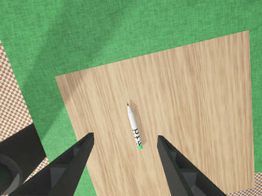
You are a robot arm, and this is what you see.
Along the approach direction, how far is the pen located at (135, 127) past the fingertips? 9.9 cm
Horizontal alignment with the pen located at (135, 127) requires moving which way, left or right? Right
